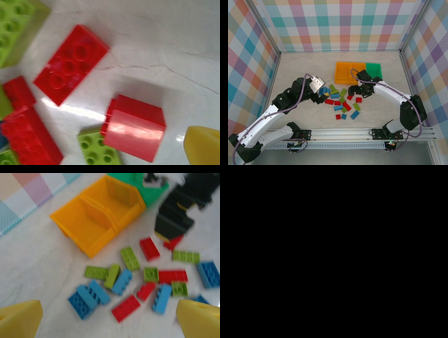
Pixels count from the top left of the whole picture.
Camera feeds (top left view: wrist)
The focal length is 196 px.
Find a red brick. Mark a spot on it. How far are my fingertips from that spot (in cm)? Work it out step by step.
Where the fingertips would meet: pixel (86, 137), depth ≈ 9.3 cm
Red brick: pixel (133, 127), depth ≈ 14.0 cm
Forward = object depth - fingertip depth = 14.0 - 9.3 = 4.7 cm
Right of the fingertips ≈ 3.4 cm
Down from the fingertips ≈ 1.0 cm
Distance = sqrt(forward^2 + right^2 + down^2) = sqrt(4.7^2 + 3.4^2 + 1.0^2) = 5.9 cm
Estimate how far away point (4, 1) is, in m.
0.151
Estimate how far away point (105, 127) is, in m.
0.157
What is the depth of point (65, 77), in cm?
15.8
